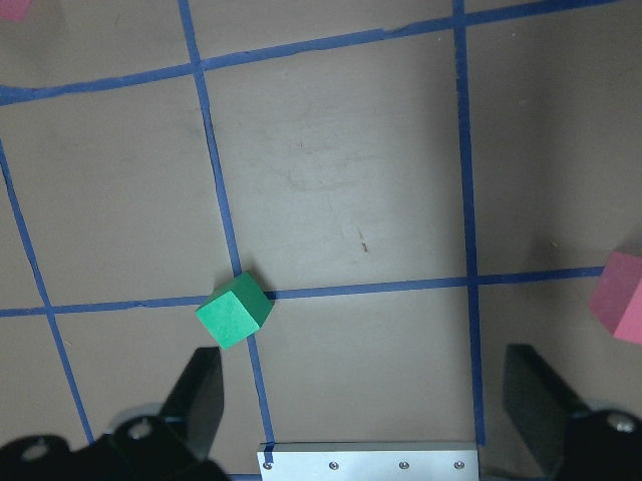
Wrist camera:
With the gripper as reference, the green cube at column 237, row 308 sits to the left.
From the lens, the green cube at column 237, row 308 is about 45.0 centimeters away.
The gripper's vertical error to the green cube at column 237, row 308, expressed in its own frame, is 8.6 centimeters down.
